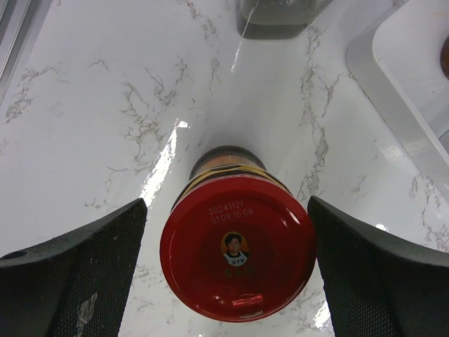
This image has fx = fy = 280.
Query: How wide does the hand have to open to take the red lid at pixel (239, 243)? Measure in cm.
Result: 6.4 cm
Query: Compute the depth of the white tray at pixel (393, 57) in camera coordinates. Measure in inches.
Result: 9.0 in
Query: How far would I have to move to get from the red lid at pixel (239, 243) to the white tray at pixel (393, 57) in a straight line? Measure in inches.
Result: 8.5 in
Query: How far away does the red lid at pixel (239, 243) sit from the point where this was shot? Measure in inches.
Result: 4.4 in
